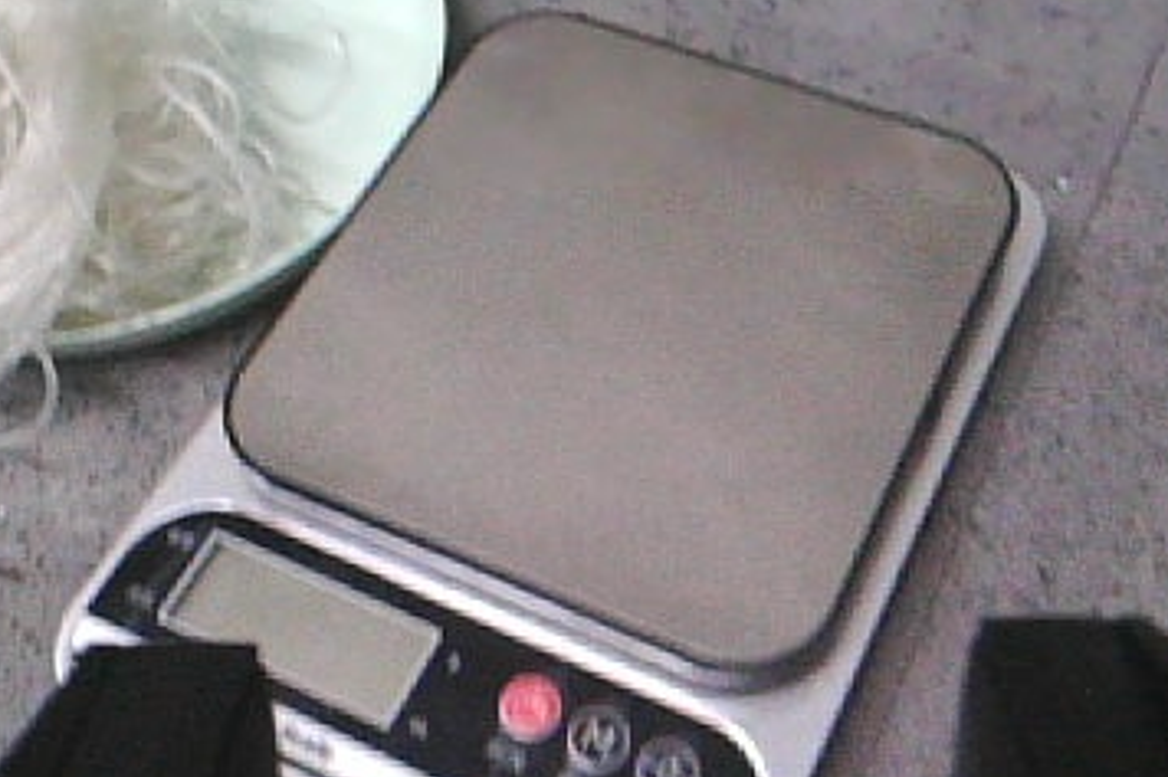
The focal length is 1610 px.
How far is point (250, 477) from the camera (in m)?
0.34
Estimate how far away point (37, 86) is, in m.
0.36
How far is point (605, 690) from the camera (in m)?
0.31
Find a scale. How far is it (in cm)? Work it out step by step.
Pixel: (556, 496)
Edges: (282, 312), (881, 611)
Size in the image = sqrt((881 - 282)^2 + (611 - 312)^2) = 669 px
Physical size ≈ 14.1 cm
Distance from the camera = focal length * physical size / size in the image = 1610 * 14.1 / 669 = 33.9 cm
